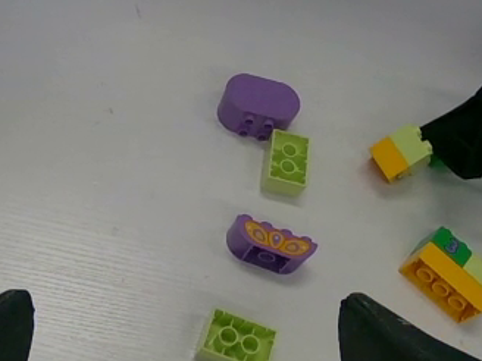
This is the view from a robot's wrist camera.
Query: State whether the purple brick located at (256, 104) appears to the right or left of the fingertips in the image.
Result: right
Query: If the gripper wants to line up with the lime-green brick located at (288, 151), which way should it move laterally?
Result: right
Query: Hey, if I nudge the gripper 14 inches forward, are the fingertips going to end up short of the lime-green brick located at (288, 151)? Yes or no?
Result: no
